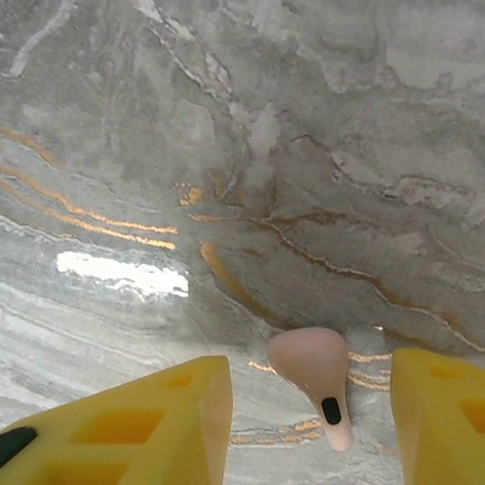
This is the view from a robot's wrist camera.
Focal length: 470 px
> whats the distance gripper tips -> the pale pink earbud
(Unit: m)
0.007
